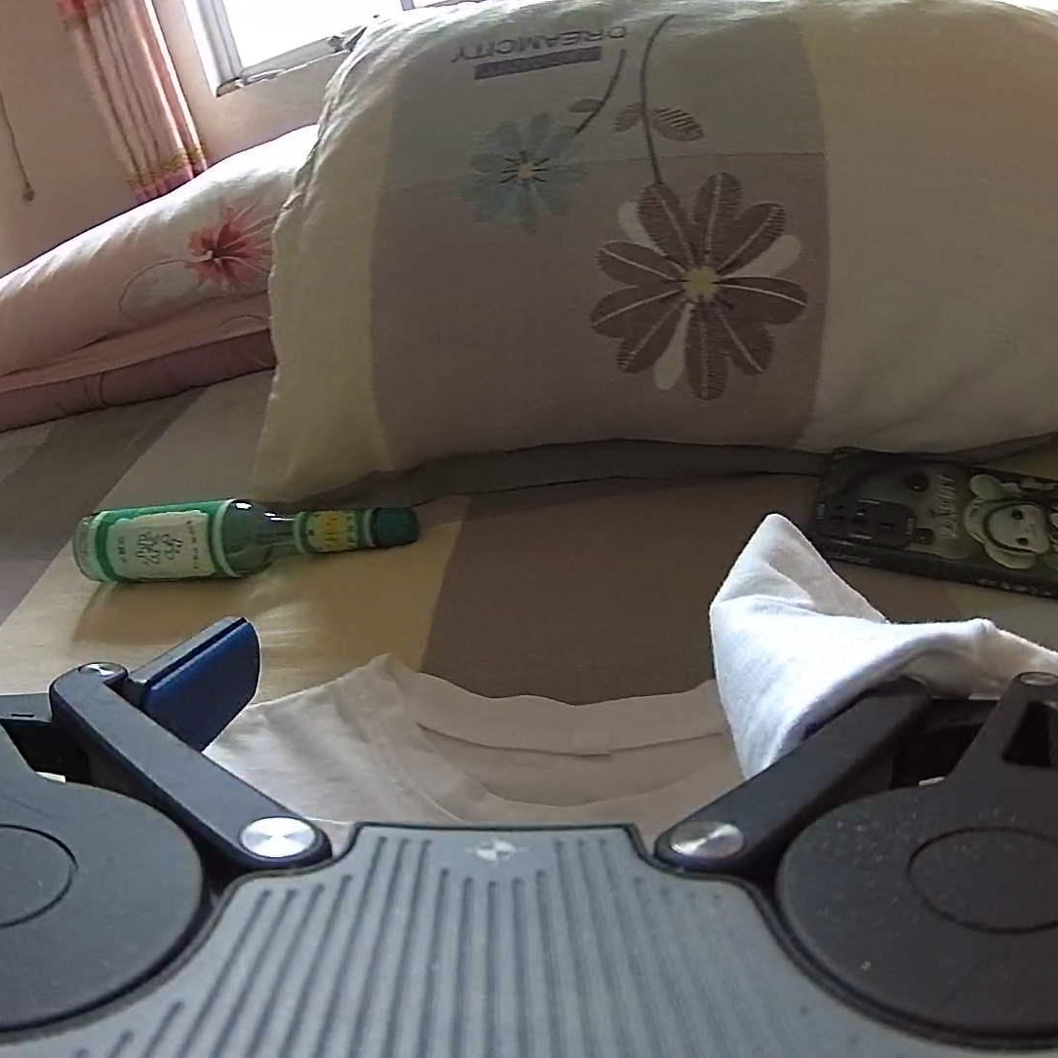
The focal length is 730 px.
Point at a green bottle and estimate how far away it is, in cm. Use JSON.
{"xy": [224, 536], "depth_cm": 40.7}
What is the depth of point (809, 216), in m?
0.304
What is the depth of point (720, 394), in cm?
33.8
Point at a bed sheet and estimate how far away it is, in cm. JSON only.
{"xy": [570, 593], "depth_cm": 33.4}
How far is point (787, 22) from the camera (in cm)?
32.4
